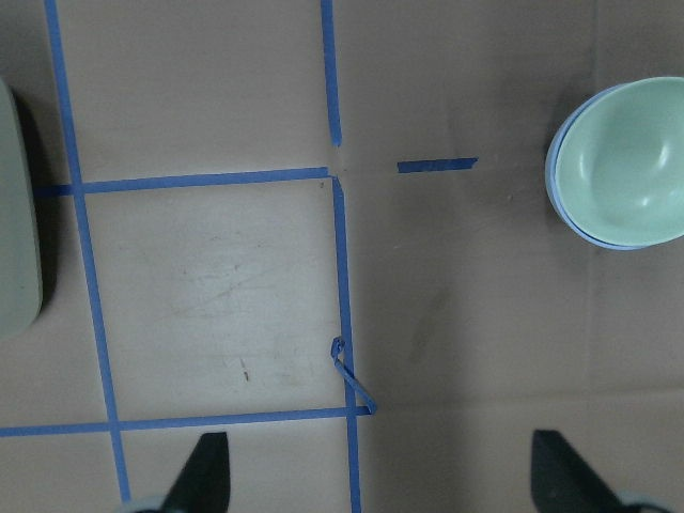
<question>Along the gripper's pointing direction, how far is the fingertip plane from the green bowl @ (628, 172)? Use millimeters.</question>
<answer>The green bowl @ (628, 172): 294 millimeters.</answer>
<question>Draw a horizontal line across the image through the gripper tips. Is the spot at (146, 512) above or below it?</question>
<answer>In the image, the spot at (146, 512) is below the gripper tips.</answer>
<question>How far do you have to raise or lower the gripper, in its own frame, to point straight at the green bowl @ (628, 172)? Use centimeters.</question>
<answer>The gripper should go 10.4 centimeters up.</answer>
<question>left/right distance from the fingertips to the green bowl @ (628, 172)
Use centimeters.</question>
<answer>Should be 24.2 centimeters to the right.</answer>
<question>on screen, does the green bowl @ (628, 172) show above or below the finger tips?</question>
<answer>The green bowl @ (628, 172) appears above the finger tips in the image.</answer>
